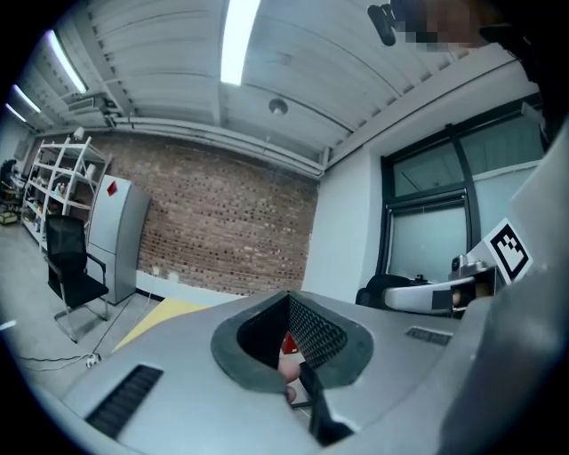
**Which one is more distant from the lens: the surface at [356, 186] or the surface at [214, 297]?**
the surface at [214, 297]

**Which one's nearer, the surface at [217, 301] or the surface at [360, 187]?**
the surface at [360, 187]

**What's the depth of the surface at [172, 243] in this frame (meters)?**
1.37 m

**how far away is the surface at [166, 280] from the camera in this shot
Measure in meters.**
1.31 m

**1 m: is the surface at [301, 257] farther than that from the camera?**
yes

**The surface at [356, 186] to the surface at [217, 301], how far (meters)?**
2.16 m

